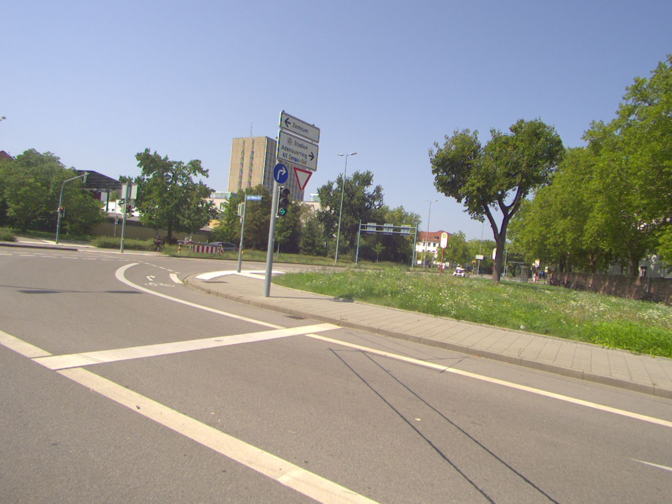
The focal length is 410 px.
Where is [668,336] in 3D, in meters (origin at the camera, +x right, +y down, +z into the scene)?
(7.48, 1.83, 9.11)

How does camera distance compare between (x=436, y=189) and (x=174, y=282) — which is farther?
(x=436, y=189)

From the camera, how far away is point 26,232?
139ft

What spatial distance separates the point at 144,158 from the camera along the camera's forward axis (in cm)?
5128

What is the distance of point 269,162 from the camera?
12.1 metres

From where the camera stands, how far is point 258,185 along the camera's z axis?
232 ft

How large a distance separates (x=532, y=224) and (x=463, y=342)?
51011 millimetres

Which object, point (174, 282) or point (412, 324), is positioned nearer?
point (412, 324)

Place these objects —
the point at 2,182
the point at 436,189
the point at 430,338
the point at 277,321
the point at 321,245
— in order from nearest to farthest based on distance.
the point at 430,338 → the point at 277,321 → the point at 436,189 → the point at 2,182 → the point at 321,245

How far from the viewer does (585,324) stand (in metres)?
9.70

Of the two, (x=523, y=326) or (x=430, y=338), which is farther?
(x=523, y=326)

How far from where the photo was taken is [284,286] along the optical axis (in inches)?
593

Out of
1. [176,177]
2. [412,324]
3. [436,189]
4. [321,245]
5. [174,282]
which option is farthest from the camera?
[321,245]

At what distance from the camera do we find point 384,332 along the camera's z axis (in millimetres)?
9137

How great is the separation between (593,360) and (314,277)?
36.3 ft

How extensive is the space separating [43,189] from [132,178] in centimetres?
1448

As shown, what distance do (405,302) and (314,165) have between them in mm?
4950

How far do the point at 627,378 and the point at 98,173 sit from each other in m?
80.0

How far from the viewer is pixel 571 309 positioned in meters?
13.1

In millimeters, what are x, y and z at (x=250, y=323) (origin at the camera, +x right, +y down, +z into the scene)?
(-1750, 1419, 8499)

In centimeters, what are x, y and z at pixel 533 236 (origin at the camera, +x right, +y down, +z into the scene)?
(2450, -180, 5081)

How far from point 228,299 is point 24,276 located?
17.7ft

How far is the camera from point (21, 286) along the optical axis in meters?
9.71
